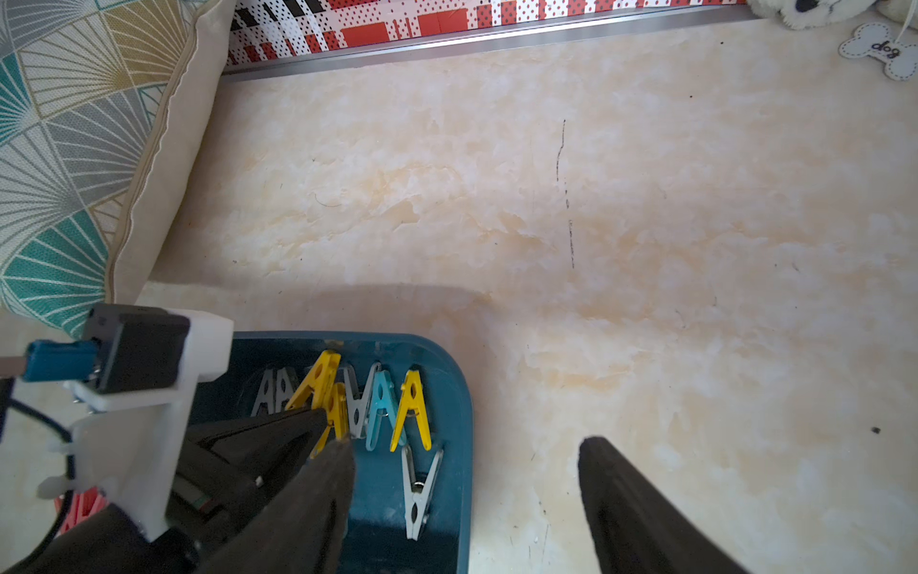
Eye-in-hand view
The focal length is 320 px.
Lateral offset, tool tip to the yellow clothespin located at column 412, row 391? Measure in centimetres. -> left: 3.9 cm
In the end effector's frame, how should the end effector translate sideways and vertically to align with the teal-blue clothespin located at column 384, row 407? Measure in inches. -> left: 2.5 in, down: 4.4 in
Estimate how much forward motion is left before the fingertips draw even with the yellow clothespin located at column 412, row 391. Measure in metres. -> 0.135 m
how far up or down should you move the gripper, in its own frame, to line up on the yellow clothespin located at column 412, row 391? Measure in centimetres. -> down: 10.2 cm
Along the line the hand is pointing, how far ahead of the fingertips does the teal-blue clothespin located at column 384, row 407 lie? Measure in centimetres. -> 12.9 cm
